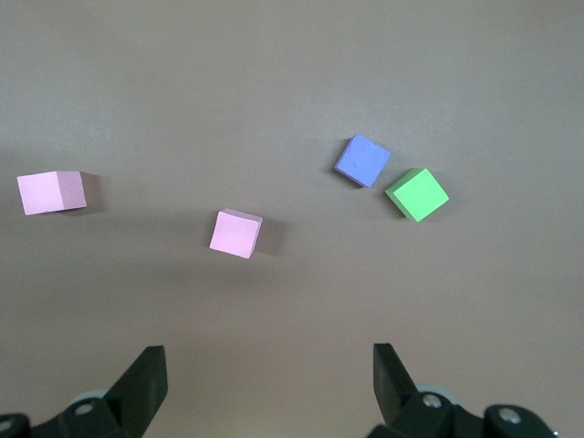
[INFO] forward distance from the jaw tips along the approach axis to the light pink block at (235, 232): 37.1 centimetres
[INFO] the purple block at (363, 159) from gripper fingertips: 39.7 centimetres
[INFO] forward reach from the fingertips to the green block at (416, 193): 36.2 centimetres
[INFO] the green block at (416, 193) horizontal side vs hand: right
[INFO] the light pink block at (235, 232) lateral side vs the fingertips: left
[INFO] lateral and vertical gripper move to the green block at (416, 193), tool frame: right: 19.4 centimetres and up: 5.7 centimetres
